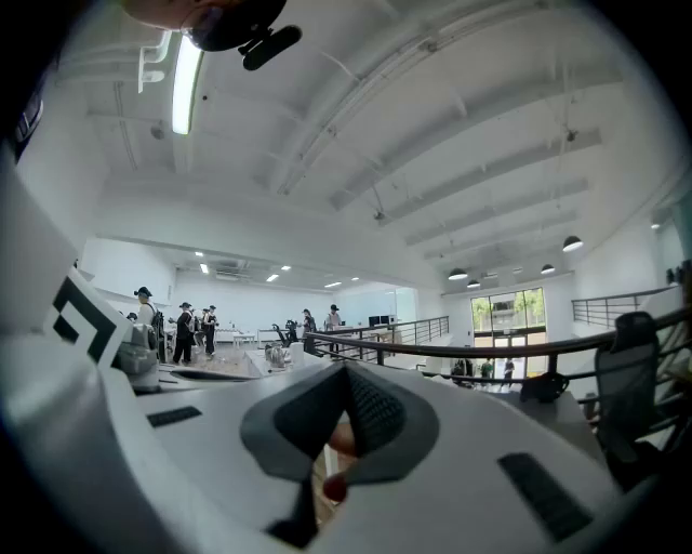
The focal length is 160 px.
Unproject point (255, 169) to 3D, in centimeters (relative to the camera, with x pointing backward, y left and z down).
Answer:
(-208.5, 146.9, -174.4)

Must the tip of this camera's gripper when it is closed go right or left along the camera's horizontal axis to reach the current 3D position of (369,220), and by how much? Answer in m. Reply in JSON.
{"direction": "right", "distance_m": 0.531}

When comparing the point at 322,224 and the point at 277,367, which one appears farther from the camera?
the point at 322,224

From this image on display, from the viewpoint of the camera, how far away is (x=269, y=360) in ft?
5.11

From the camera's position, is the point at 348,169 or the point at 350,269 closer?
the point at 348,169

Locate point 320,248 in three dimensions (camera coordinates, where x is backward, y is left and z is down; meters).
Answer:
(-3.072, 0.542, -0.604)

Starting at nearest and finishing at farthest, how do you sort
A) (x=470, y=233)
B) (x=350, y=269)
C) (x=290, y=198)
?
(x=290, y=198)
(x=350, y=269)
(x=470, y=233)

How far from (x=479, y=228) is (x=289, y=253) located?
17.190 feet

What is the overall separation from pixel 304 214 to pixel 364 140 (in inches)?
65.78

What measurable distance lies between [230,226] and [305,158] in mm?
1456

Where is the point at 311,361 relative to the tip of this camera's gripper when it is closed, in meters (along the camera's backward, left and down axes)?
(-1.680, 0.428, 0.917)

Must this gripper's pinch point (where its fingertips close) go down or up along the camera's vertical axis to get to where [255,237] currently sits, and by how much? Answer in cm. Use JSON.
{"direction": "up", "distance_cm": 70.6}

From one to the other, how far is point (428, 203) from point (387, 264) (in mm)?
1881

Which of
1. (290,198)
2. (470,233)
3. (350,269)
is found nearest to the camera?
(290,198)

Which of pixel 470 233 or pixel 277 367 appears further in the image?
pixel 470 233

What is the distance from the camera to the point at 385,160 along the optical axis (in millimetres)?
2340

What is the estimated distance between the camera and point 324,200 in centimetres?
322.9

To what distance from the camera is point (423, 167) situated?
8.184 feet

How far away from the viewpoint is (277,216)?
2.56 metres

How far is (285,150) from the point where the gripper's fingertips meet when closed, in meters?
2.71

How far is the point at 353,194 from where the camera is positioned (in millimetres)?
2248

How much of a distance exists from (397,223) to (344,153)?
256.2cm

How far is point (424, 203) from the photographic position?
336.3 centimetres

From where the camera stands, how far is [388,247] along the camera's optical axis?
15.236 feet

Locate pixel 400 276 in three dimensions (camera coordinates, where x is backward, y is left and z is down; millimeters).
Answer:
(-4750, -1545, -99)

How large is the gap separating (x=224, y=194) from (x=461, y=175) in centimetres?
434.3

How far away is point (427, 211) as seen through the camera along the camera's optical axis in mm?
3682
